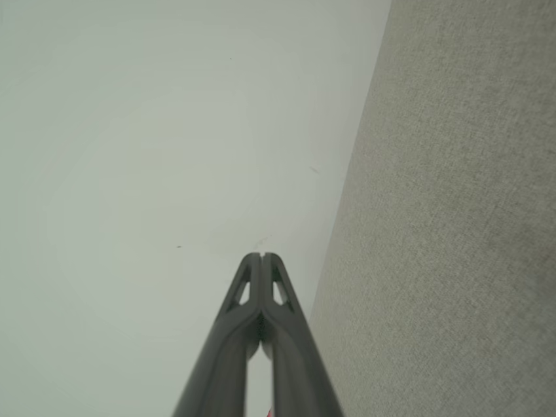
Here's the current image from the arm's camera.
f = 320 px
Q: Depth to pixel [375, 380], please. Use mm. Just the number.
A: 267
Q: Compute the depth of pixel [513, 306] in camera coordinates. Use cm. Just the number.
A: 14.8
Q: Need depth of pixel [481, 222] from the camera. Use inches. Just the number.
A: 6.9
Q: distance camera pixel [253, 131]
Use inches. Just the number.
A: 20.0
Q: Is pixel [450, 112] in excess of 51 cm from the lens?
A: No.
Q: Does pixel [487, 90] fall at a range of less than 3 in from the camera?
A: No.
